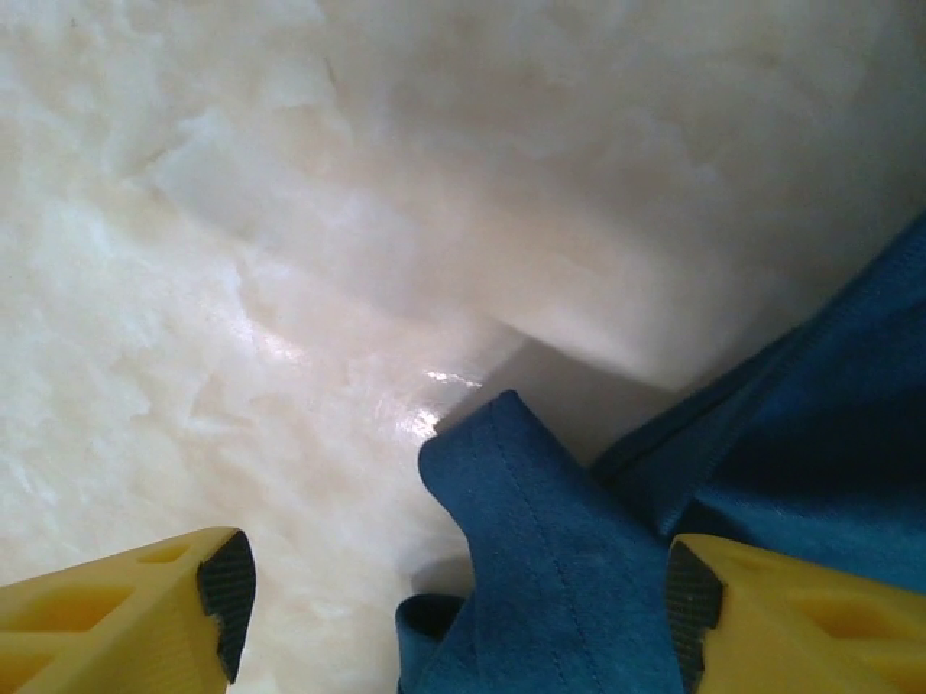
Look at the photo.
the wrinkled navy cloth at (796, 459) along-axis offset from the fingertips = 0.02 metres
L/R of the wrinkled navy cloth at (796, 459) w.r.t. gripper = Right
